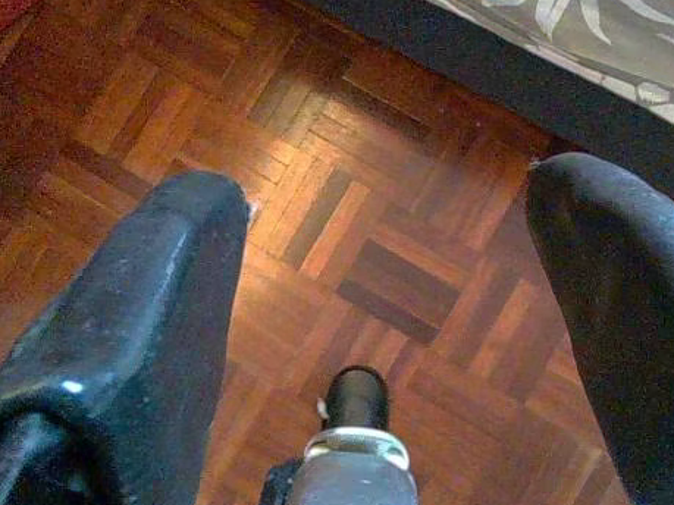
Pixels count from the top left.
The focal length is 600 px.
Of the spot at (63, 307) and the spot at (585, 466), the one sitting further away is the spot at (585, 466).
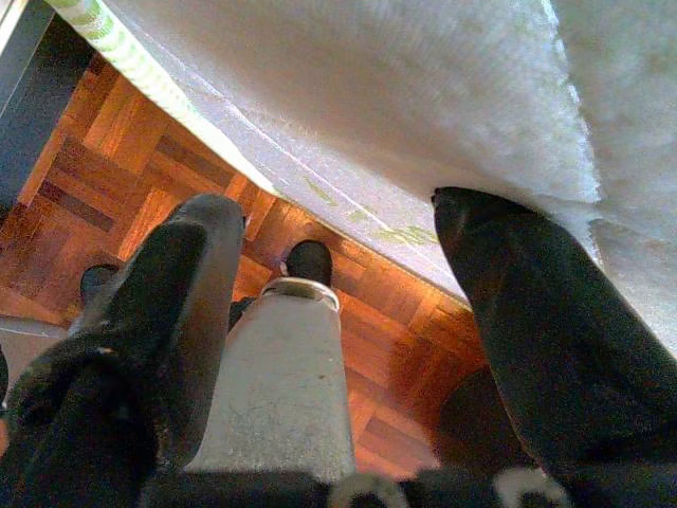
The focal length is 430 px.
Of the spot at (347, 265) and the spot at (193, 284), the one sitting further away is the spot at (347, 265).
